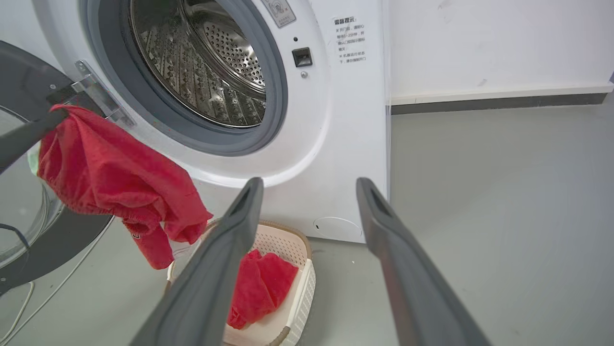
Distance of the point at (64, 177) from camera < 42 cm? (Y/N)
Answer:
Y
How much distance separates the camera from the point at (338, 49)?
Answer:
26.7 cm
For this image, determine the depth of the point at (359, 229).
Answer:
54.6 cm
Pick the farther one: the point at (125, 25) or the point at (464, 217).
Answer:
the point at (464, 217)
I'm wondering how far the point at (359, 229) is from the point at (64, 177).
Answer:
50.4 cm
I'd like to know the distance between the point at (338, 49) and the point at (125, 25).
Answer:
40.5 cm
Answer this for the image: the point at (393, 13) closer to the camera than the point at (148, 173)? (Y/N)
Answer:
N
